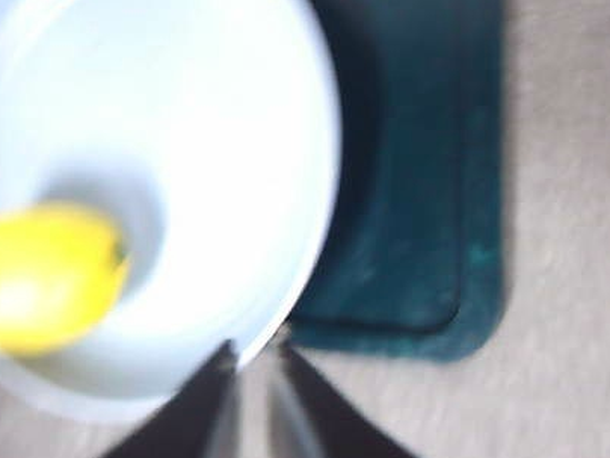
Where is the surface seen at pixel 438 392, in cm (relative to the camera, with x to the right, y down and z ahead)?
(4.6, 5.6, 23.9)

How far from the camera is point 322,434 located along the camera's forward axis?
0.303 feet

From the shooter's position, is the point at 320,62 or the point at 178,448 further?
the point at 320,62

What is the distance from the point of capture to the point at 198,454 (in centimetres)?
8.6

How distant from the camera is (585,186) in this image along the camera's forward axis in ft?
0.714

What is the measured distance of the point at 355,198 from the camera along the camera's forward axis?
0.792 feet

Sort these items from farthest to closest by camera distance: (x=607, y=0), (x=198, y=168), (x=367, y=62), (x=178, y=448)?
1. (x=198, y=168)
2. (x=367, y=62)
3. (x=607, y=0)
4. (x=178, y=448)

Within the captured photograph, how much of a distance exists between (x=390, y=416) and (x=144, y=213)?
122mm

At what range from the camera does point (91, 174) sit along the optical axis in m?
0.280

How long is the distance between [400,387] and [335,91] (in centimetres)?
10.7

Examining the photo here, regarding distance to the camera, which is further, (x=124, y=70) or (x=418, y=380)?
(x=124, y=70)

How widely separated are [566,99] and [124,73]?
0.163 m

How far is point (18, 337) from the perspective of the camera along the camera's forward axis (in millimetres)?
239

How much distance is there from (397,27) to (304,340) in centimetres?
11.5

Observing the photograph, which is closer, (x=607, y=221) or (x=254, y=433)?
(x=607, y=221)

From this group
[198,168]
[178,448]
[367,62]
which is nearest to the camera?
[178,448]

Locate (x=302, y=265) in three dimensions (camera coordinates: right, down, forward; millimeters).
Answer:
(-1, 12, 221)

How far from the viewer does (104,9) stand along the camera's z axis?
267 mm

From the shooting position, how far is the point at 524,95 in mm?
222

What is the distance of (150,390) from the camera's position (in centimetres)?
25.1

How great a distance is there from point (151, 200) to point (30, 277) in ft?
0.191

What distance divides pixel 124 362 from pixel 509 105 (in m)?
0.171

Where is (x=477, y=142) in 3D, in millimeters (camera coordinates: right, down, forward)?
(55, -28, 223)
